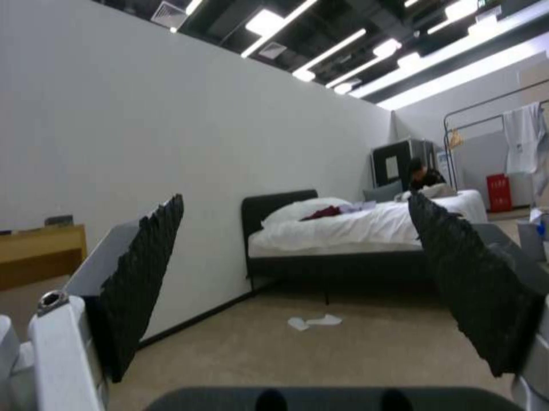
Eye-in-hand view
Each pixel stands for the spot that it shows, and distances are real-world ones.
Measure the straight-line distance from the point at (x=67, y=96) to the point at (x=176, y=147).
83 cm

Depth comparison between the point at (x=67, y=96) and the point at (x=176, y=147): which is farther?
The point at (x=176, y=147)

What is the distance between the camera and the point at (x=146, y=67)?
241 cm

The point at (x=213, y=88) or the point at (x=120, y=80): which one is nearer the camera?
The point at (x=120, y=80)

How much depth separates the point at (x=26, y=313) from the point at (x=409, y=29)?
490 cm

How far is the point at (x=409, y=29) from the point at (x=26, y=313)?
773 cm

